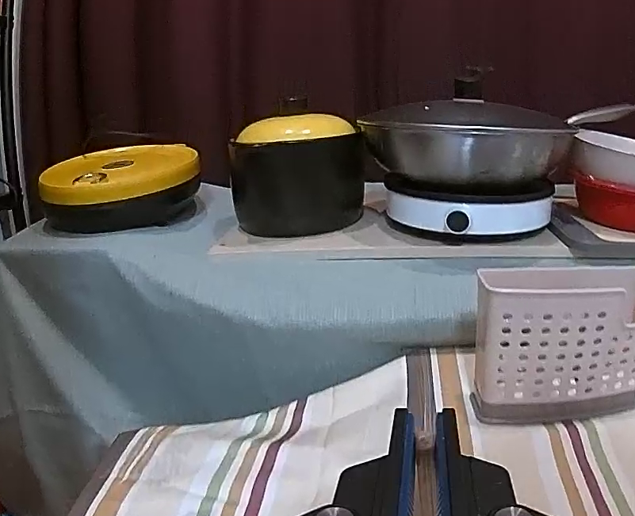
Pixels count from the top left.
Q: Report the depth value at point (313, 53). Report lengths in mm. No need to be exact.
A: approximately 1037 mm
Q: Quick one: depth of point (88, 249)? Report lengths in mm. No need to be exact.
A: approximately 664 mm
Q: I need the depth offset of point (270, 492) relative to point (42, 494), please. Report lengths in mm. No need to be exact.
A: approximately -300 mm
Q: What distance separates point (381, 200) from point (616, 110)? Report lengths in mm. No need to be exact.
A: approximately 466 mm
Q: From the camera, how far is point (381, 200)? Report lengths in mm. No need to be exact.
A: approximately 870 mm
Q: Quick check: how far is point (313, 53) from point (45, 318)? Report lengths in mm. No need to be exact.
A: approximately 766 mm
